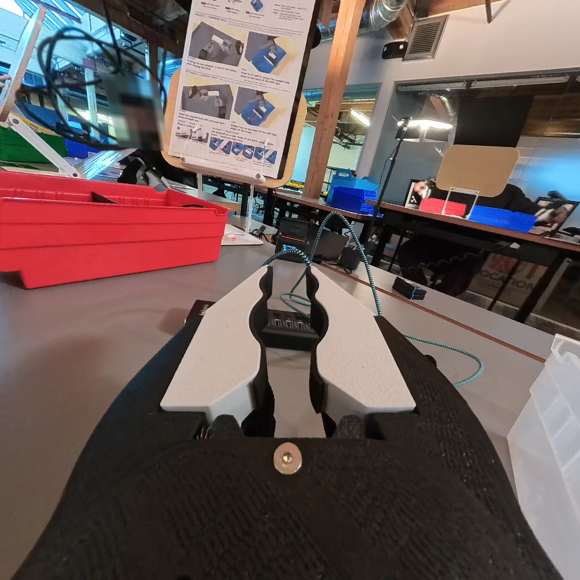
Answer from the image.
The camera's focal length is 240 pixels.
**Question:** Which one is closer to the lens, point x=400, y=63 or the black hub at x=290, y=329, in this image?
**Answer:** The black hub at x=290, y=329

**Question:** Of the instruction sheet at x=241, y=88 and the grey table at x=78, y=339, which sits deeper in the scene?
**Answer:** The instruction sheet

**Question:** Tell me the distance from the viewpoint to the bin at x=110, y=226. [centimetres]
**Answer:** Around 30.6 centimetres

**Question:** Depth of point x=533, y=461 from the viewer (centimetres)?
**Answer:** Around 16.8 centimetres

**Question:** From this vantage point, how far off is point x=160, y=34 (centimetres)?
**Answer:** Around 492.3 centimetres

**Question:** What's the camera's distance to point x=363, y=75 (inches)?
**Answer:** Around 142.3 inches

